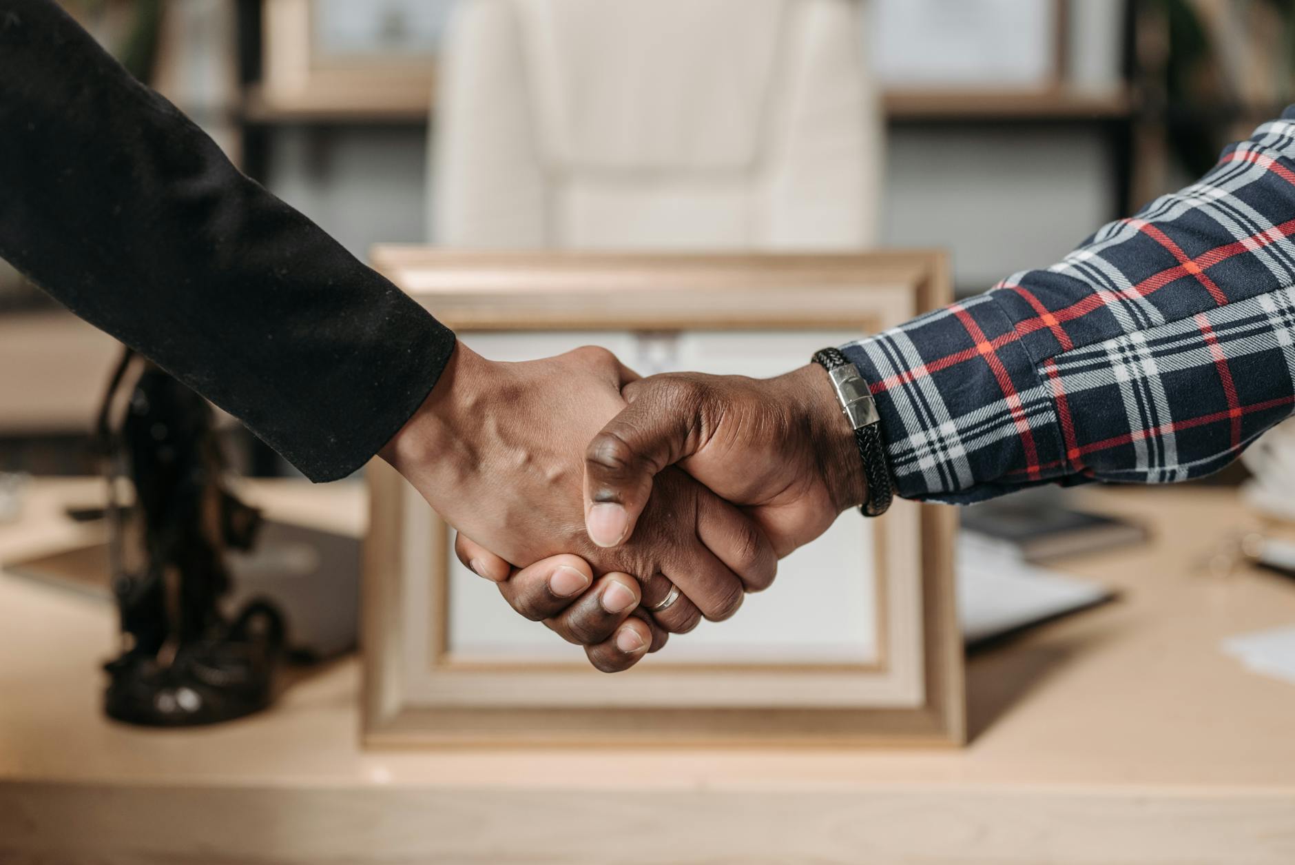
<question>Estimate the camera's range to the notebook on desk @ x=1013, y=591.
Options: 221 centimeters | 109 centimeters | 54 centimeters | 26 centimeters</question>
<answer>109 centimeters</answer>
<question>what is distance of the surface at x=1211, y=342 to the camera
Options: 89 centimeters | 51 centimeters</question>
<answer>89 centimeters</answer>
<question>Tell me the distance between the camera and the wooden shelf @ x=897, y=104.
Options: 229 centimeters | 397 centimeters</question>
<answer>229 centimeters</answer>
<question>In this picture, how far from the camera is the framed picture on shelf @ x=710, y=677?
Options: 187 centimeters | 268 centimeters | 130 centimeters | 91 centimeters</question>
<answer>91 centimeters</answer>
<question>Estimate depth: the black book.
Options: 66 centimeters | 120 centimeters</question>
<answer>120 centimeters</answer>
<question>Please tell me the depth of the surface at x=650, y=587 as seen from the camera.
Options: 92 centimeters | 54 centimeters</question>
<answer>92 centimeters</answer>
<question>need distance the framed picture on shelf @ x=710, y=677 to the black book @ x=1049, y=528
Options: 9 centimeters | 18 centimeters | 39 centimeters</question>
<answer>39 centimeters</answer>
